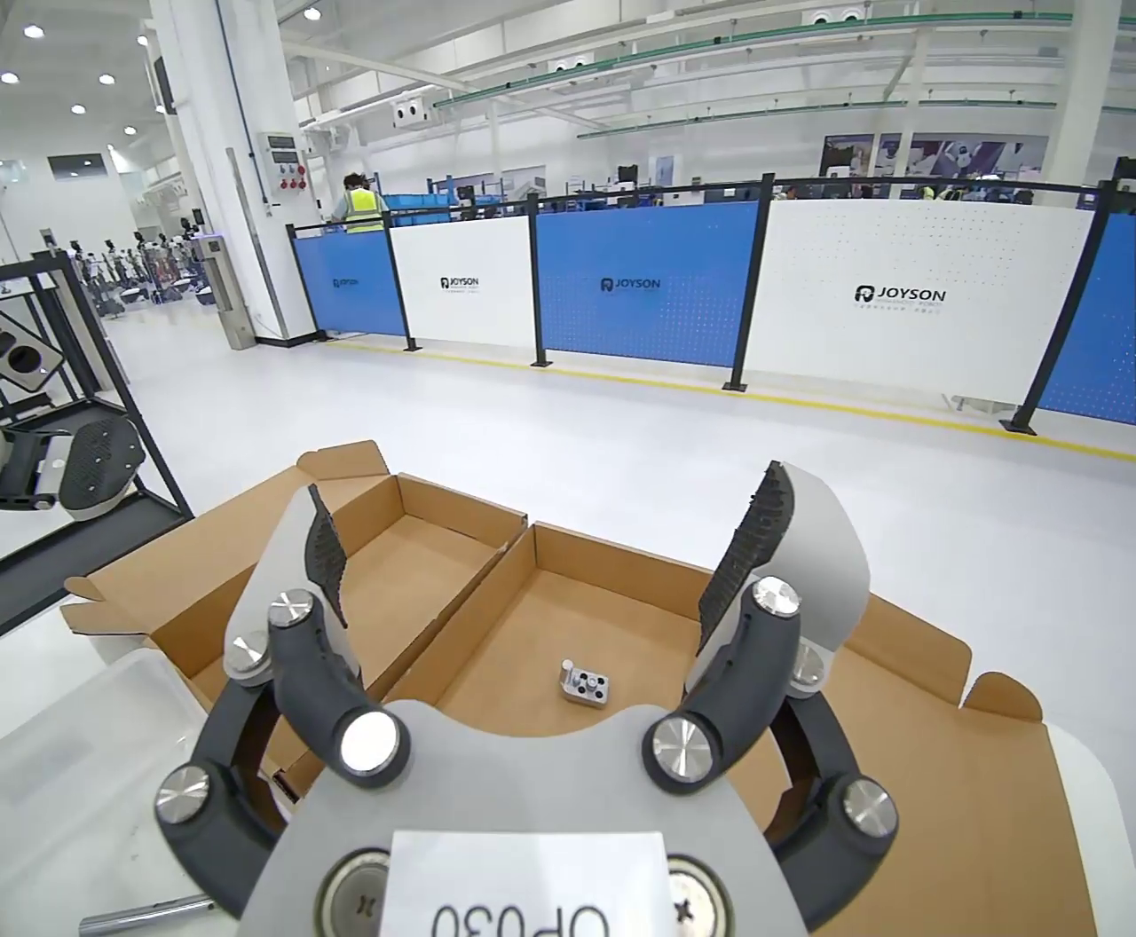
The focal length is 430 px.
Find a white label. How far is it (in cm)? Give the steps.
Position in the image: (533, 880)
Endpoints: (386, 884), (670, 884)
Size in the image = 670 − 386 = 284 px
Physical size ≈ 3.2 cm
Distance = focal length × physical size / size in the image = 430 × 3.2 / 284 = 4.8 cm
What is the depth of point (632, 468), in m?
1.756
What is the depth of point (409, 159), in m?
5.954
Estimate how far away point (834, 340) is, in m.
1.979
